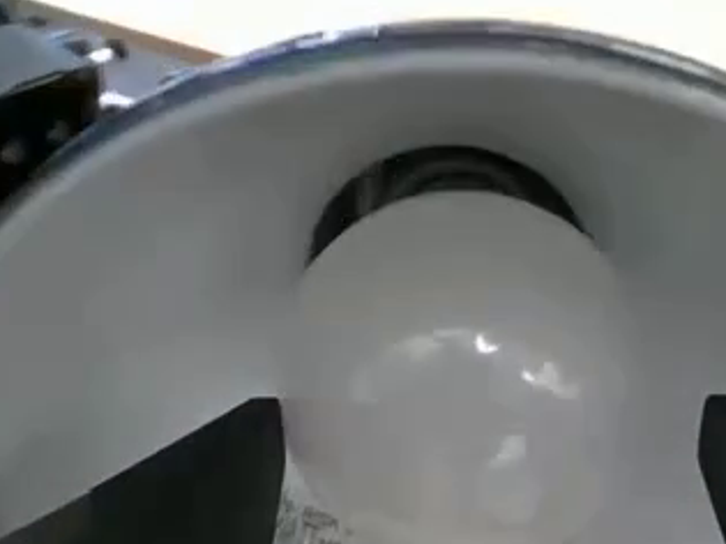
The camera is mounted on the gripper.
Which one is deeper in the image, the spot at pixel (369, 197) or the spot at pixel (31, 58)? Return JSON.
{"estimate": "spot at pixel (31, 58)"}
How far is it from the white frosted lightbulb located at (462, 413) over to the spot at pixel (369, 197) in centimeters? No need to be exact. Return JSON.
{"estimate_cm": 4}
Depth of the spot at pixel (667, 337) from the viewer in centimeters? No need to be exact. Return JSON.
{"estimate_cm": 12}
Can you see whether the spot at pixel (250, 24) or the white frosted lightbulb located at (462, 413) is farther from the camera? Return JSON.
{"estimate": "spot at pixel (250, 24)"}
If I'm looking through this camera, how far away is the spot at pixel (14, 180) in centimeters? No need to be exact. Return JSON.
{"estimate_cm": 26}
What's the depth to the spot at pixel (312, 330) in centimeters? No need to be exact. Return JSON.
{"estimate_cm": 12}
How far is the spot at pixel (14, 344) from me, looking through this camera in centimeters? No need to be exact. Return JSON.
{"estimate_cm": 11}
